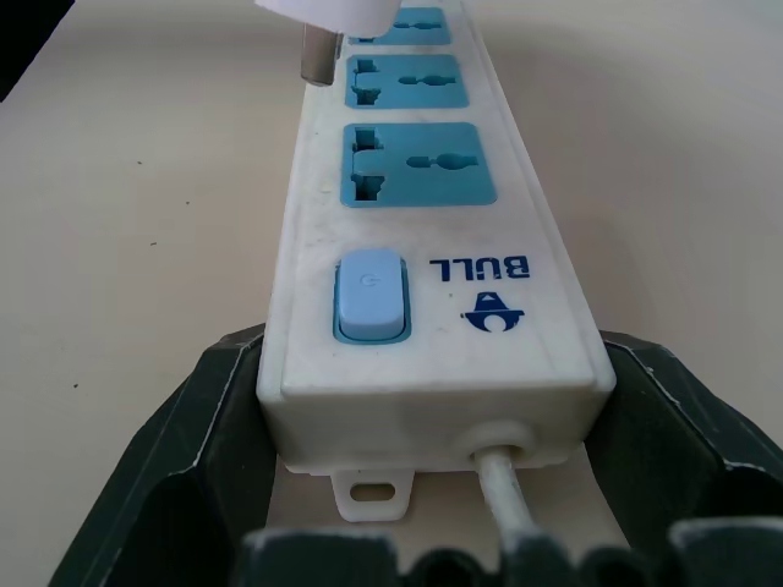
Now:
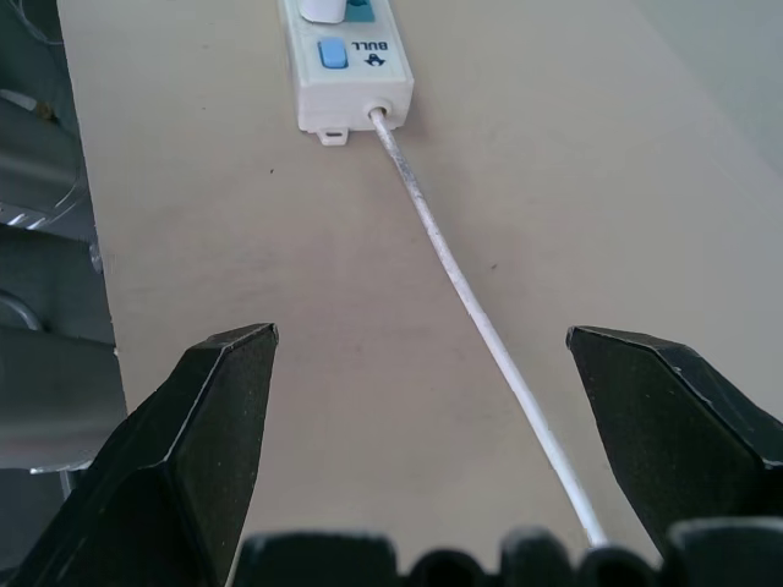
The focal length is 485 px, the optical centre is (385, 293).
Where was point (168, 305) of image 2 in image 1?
out of view
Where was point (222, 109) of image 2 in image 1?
hidden
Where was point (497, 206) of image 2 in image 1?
out of view
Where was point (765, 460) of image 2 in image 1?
on the gripper
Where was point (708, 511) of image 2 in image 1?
on the gripper
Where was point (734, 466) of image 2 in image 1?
on the gripper
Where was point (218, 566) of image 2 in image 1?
on the gripper
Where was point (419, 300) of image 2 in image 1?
out of view
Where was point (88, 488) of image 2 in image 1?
on the gripper
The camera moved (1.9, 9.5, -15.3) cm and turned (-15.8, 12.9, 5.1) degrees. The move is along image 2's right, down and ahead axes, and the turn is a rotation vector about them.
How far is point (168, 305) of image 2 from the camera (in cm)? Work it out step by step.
Match in image 1: out of view, so can't triangulate
Estimated depth ≈ 20.9 cm
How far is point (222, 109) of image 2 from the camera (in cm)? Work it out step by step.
Match in image 1: hidden, so can't triangulate
Estimated depth ≈ 26.1 cm
